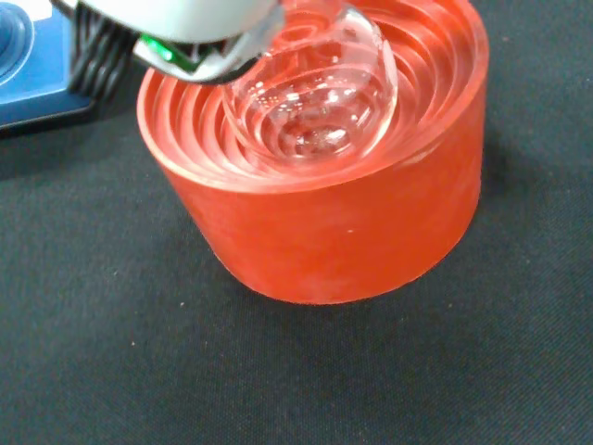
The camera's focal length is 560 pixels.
Say how far point (11, 227) is from the bulb at (320, 103).
A. 130 mm B. 268 mm C. 549 mm
A. 130 mm

Say how far point (498, 46) is from point (293, 324).
A. 206 mm B. 134 mm C. 315 mm
B. 134 mm

Say how far point (69, 393) is from point (141, 166).
A. 130 mm B. 89 mm
B. 89 mm

Say how far point (58, 177) is from point (123, 112).
A. 39 mm B. 79 mm
A. 39 mm

Am I right that point (69, 393) is closer to the camera than point (58, 177), or not?
A. No B. Yes
B. Yes

In this image, is the bulb at (320, 103) over 70 mm away from the camera?
A. Yes B. No
A. Yes

Which of these two is further from the camera: point (293, 324), point (11, 227)?
A. point (293, 324) B. point (11, 227)
B. point (11, 227)

Is point (141, 166) more than 100 mm from where the picture was taken?
A. No B. Yes
B. Yes

